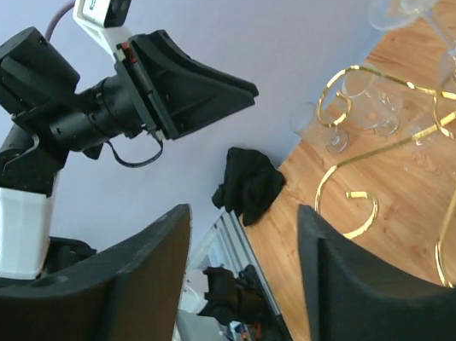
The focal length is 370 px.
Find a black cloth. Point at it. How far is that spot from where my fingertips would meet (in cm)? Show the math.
Where the fingertips would meet: pixel (243, 210), depth ≈ 14.9 cm
Black cloth: pixel (249, 189), depth ≈ 85.9 cm
Forward = object depth − fingertip depth = 85.9 − 14.9 = 71.0 cm
Right of the fingertips ≈ -1.3 cm
Down from the fingertips ≈ 4.4 cm
Total distance = √(forward² + right² + down²) = √(71.0² + (-1.3)² + 4.4²) = 71.1 cm
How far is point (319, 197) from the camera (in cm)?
75.0
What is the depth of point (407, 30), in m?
0.761
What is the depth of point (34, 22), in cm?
63.9
